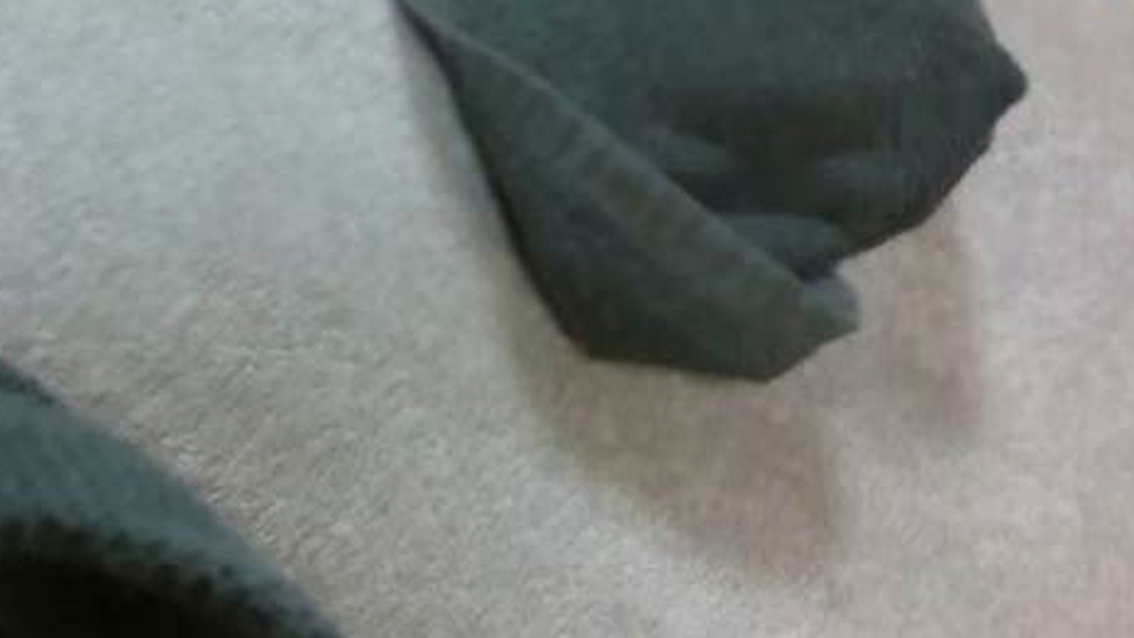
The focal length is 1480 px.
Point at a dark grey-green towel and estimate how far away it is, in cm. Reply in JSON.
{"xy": [727, 64], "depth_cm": 35.6}
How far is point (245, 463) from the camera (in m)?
0.323
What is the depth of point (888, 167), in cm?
37.0
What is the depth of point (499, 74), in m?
0.348
